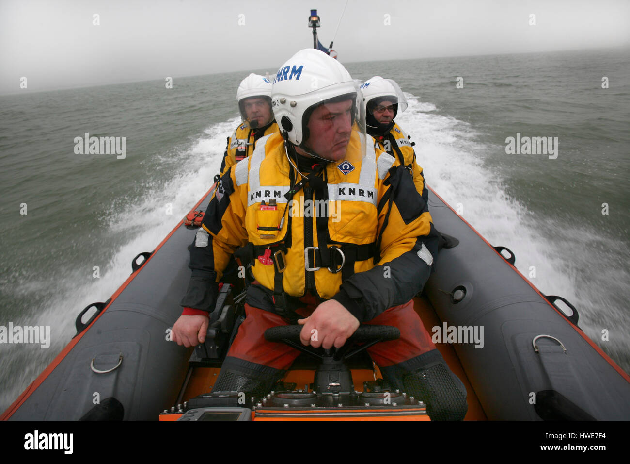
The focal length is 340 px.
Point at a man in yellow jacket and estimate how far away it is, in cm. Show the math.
Location: (321, 243)
Edge pixels: (285, 64), (432, 417)
Size in pixels = √((432 − 285)² + (417 − 64)²) = 382 px
True size ≈ 110.5 cm
Depth = focal length × true size ÷ size in pixels = 340 × 110.5 ÷ 382 = 98.4 cm
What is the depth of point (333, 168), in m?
1.019
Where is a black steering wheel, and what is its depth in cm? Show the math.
Location: (340, 353)
Edge pixels: (266, 339), (399, 336)
Size in pixels = √((399 − 266)² + (339 − 336)²) = 133 px
True size ≈ 35.8 cm
Depth = focal length × true size ÷ size in pixels = 340 × 35.8 ÷ 133 = 91.5 cm
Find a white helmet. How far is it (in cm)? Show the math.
Location: (310, 91)
Edge pixels: (275, 118), (344, 67)
Size in pixels = √((344 − 275)² + (118 − 67)²) = 86 px
True size ≈ 23.8 cm
Depth = focal length × true size ÷ size in pixels = 340 × 23.8 ÷ 86 = 94.1 cm
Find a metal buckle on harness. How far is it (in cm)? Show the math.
Location: (327, 249)
Edge pixels: (304, 257), (345, 260)
Size in pixels = √((345 − 304)² + (260 − 257)²) = 41 px
True size ≈ 11.5 cm
Depth = focal length × true size ÷ size in pixels = 340 × 11.5 ÷ 41 = 95.4 cm
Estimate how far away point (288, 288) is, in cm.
100.6
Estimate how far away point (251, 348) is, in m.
1.050
